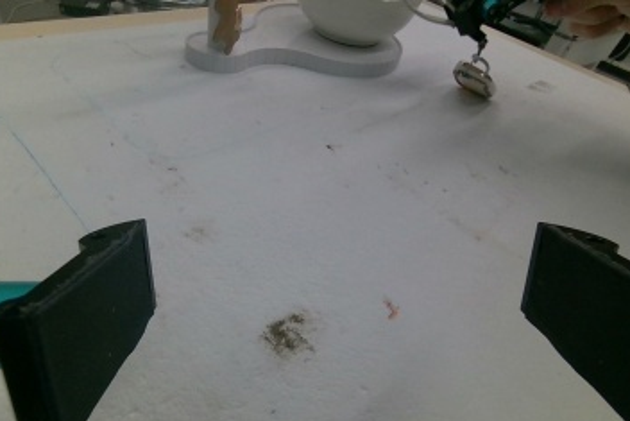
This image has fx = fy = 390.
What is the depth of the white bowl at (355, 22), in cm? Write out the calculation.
Physical span ≈ 9.7 cm
Edges: (312, 23), (407, 23)
Span in the image = 407 - 312 = 95 px
Distance from the camera = focal length × physical span / span in the image = 390 × 9.7 / 95 = 39.8 cm
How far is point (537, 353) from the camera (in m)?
0.195
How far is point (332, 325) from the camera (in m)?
0.185
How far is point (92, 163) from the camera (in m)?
0.232
